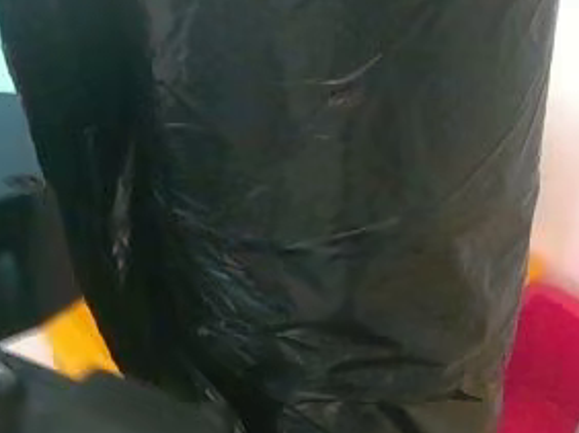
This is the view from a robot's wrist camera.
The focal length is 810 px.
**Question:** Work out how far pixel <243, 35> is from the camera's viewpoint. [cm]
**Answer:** About 7.6 cm.

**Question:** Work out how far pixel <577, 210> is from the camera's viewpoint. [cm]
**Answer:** About 41.8 cm.

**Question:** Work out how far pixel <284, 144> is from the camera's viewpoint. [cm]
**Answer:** About 8.0 cm.

